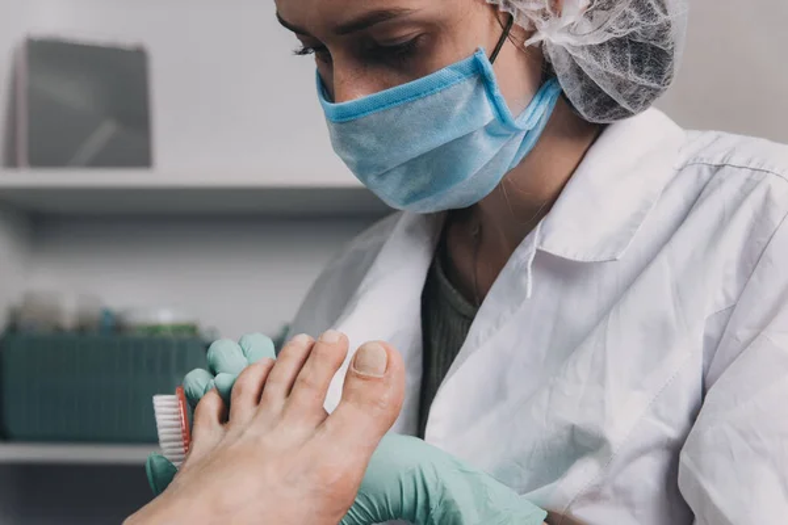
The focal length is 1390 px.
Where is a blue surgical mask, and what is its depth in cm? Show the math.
Position in the image: (436, 137)
Endpoints: (336, 150), (549, 118)
Size in the image = sqrt((549 - 336)**2 + (150 - 118)**2) = 215 px
Actual size ~ 13.4 cm
Distance from the camera = focal length * actual size / size in the image = 1390 * 13.4 / 215 = 86.6 cm
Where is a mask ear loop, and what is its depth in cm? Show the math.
Position in the image: (502, 40)
Endpoints: (491, 63), (512, 15)
Size in the image = sqrt((512 - 491)**2 + (63 - 15)**2) = 52 px
Actual size ~ 3.3 cm
Distance from the camera = focal length * actual size / size in the image = 1390 * 3.3 / 52 = 88.2 cm
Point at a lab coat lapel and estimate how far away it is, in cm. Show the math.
Position in the image: (394, 306)
Endpoints: (394, 429), (410, 214)
Size in the image = sqrt((410 - 394)**2 + (429 - 214)**2) = 216 px
Actual size ~ 15.2 cm
Distance from the camera = focal length * actual size / size in the image = 1390 * 15.2 / 216 = 97.8 cm
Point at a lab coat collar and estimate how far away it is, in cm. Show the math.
Position in the image: (613, 189)
Endpoints: (561, 256), (669, 118)
Size in the image = sqrt((669 - 561)**2 + (256 - 118)**2) = 175 px
Actual size ~ 11.3 cm
Distance from the camera = focal length * actual size / size in the image = 1390 * 11.3 / 175 = 89.8 cm
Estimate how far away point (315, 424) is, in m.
0.75
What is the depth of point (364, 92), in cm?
85.4
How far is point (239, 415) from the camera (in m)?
0.77
